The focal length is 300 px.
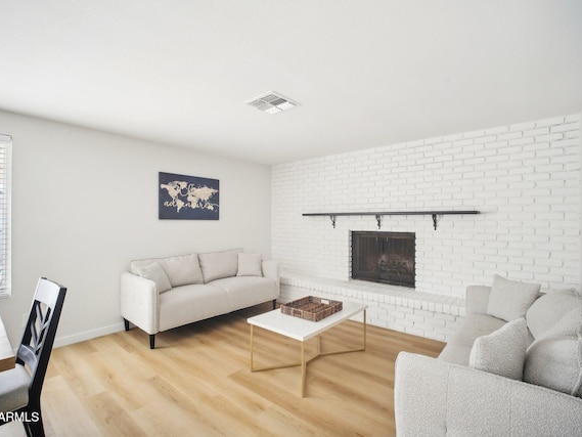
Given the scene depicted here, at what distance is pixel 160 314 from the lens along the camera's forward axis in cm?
310

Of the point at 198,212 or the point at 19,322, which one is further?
the point at 198,212

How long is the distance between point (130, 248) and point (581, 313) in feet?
13.3

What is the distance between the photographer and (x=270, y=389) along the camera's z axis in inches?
92.0

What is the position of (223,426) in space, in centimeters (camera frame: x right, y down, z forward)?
(-43, 134, 192)

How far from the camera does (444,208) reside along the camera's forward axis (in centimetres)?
357

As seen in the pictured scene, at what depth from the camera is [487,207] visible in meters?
3.28

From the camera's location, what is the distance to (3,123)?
280 cm

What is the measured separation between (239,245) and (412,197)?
276 centimetres

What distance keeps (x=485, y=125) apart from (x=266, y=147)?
103 inches

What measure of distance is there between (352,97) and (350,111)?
302 mm

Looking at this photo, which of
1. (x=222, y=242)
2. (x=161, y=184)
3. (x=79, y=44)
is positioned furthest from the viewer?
(x=222, y=242)

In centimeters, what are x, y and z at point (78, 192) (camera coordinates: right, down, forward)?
(-231, -28, 324)

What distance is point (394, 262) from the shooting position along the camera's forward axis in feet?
13.4

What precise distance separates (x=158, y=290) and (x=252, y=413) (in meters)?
1.72

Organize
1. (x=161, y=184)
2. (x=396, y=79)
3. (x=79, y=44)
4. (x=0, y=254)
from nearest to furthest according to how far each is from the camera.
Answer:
(x=79, y=44)
(x=396, y=79)
(x=0, y=254)
(x=161, y=184)

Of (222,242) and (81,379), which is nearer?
(81,379)

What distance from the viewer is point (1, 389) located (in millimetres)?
1387

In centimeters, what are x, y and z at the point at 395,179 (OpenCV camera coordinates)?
(139, -52, 396)

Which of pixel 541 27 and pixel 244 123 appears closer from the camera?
pixel 541 27

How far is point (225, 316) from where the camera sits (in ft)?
13.6

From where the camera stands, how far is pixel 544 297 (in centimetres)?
230

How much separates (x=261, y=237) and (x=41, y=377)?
391 cm
